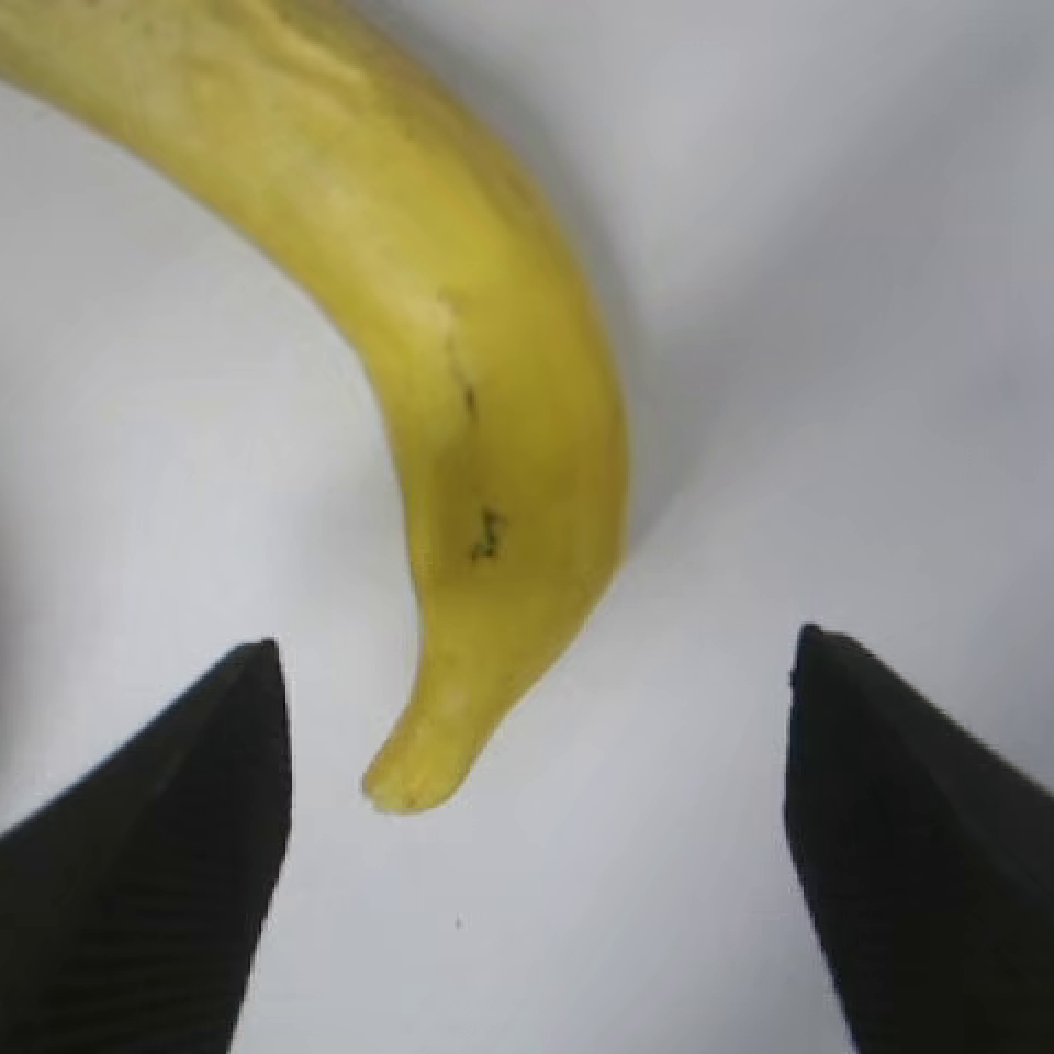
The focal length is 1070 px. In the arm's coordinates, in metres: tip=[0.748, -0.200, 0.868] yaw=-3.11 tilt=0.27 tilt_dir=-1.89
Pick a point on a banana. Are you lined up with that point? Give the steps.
Banana: at (286, 110)
Going straight down, the gripper lands at: (511, 624)
Gap right in the image ≈ -0.028 m
Gap up in the image ≈ 0.069 m
Image right, in the arm's axes = (cos(yaw), sin(yaw)) = (cos(-3.11), sin(-3.11)) = (-1.000, -0.032)
Image up, in the arm's axes = (-sin(yaw), cos(yaw)) = (0.032, -1.000)
Move = gap right × image right + gap up × image up = -0.028 × (-1.000, -0.032) + 0.069 × (0.032, -1.000) = (0.030, -0.068) m
Target = tip + move = (0.748, -0.200) + (0.030, -0.068) = (0.778, -0.268) m
Length of the move = √(0.030² + (-0.068)²) = 0.074 m
Lined up (within 0.02 m)? 0.074 ≥ 0.02, so no
